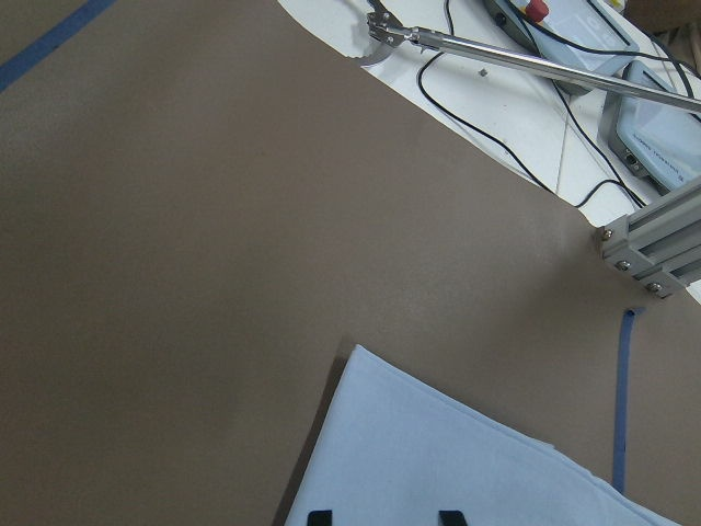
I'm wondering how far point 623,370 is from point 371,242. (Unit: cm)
Approximately 20.1 cm
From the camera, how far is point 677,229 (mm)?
Approximately 340 mm
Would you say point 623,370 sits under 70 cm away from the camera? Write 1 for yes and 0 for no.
1
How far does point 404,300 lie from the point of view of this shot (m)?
Approximately 0.291 m
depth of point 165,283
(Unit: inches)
Approximately 9.2 in
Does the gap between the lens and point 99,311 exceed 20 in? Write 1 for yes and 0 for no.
0
